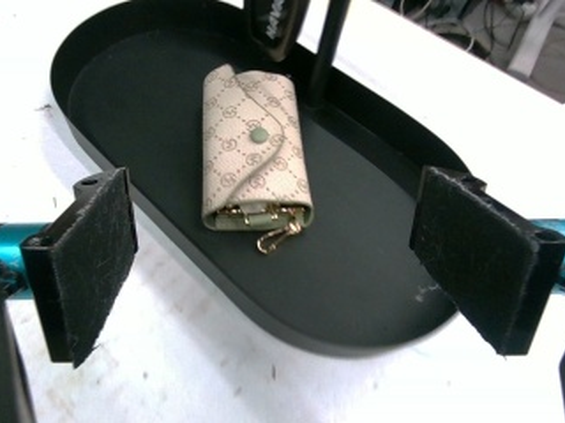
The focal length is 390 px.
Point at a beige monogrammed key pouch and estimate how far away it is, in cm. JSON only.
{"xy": [255, 182], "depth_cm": 20.7}
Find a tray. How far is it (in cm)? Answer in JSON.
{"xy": [341, 293], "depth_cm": 20.5}
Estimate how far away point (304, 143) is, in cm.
26.0
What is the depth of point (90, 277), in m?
0.081
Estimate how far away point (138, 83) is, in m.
0.282
